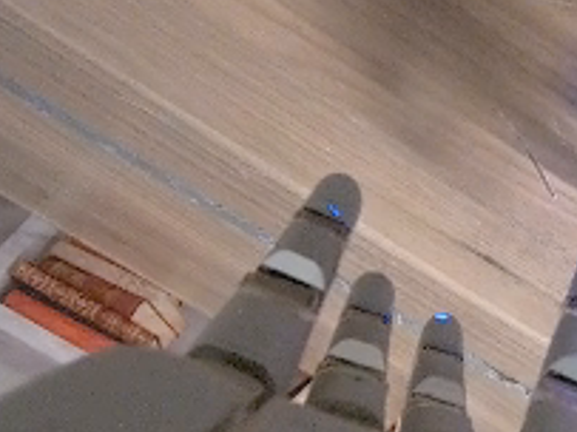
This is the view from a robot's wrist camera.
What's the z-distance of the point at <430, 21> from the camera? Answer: About 19.5 cm.
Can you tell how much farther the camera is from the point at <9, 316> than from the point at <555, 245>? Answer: About 44.7 cm.
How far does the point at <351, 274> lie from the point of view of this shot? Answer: About 37.9 cm.
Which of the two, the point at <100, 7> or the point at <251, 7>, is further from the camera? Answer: The point at <100, 7>.
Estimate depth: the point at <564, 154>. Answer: About 19.7 cm.
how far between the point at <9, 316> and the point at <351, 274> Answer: About 40.3 cm.
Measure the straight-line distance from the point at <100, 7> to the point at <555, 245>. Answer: About 20.6 cm.
